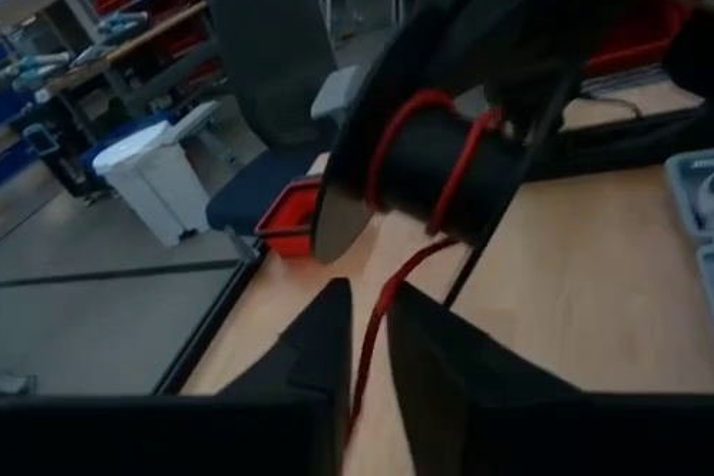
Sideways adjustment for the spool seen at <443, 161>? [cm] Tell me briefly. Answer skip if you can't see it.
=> Probably 1.4 cm right.
